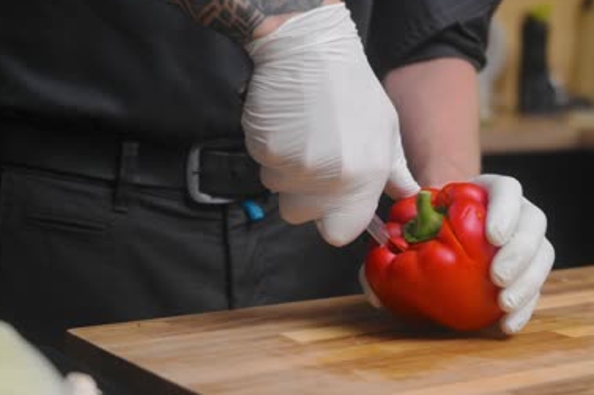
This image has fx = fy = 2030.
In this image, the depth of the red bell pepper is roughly 1.4 m.
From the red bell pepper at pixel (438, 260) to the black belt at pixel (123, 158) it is 0.3 m.
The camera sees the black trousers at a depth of 1.7 m.
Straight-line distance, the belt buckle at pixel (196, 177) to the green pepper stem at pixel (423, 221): 0.3 m.
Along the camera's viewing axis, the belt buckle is 1.7 m out.
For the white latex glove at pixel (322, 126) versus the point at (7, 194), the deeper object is the point at (7, 194).
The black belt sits 1.6 m from the camera.
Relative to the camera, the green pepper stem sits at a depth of 1.5 m.
